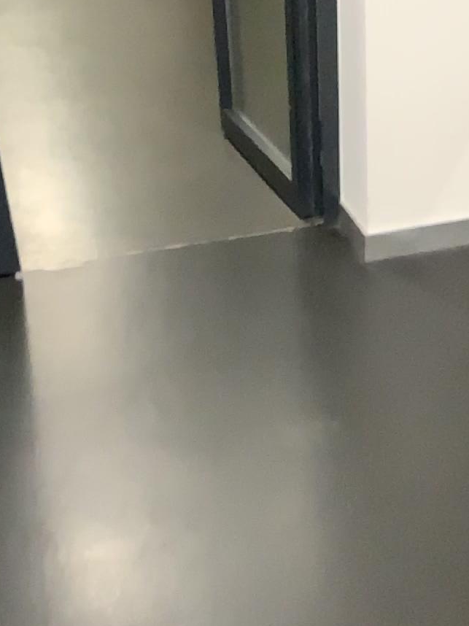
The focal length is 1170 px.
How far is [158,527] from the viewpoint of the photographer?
7.32ft

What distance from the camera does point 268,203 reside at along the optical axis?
12.0ft

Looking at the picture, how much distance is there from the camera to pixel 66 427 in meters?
2.56

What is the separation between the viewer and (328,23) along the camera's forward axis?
314 centimetres

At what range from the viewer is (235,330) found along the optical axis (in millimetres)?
2912

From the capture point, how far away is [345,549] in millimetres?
2140

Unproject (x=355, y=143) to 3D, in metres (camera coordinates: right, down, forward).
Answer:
(0.33, -0.46, 3.20)

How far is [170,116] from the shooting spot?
175 inches

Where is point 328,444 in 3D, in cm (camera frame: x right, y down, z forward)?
(20, 28, 243)

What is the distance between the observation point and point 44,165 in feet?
13.1

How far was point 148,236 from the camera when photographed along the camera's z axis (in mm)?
3491

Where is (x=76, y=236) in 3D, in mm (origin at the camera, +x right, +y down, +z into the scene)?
(-467, -225, 3498)
